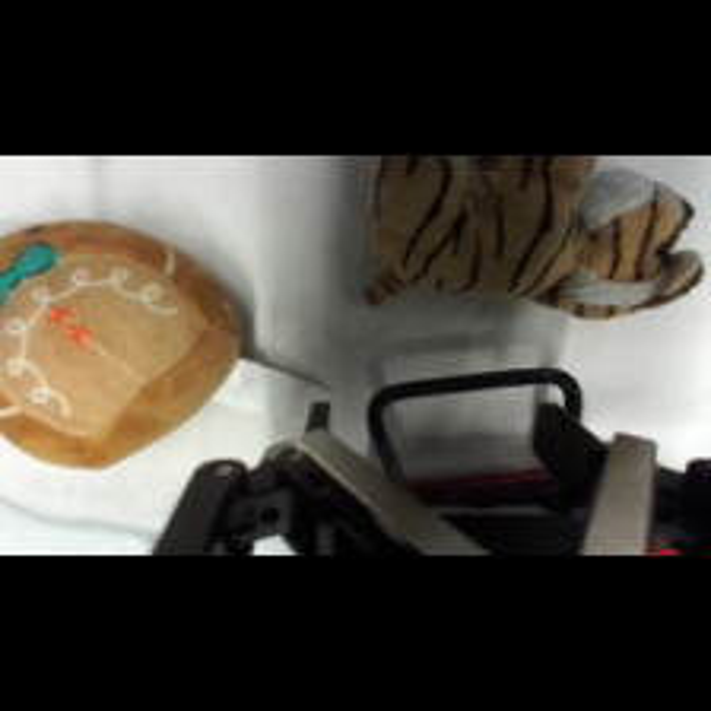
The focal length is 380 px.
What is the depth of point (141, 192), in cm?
19.0
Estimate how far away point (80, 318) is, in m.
0.129
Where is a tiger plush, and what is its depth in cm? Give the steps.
Location: (544, 230)
Endpoints: (375, 229), (673, 241)
Apparent span = √((673 − 375)² + (241 − 229)²) = 298 px
Physical span ≈ 11.8 cm
Distance from the camera = focal length × physical span ÷ apparent span = 380 × 11.8 ÷ 298 = 15.0 cm
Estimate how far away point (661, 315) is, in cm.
21.1
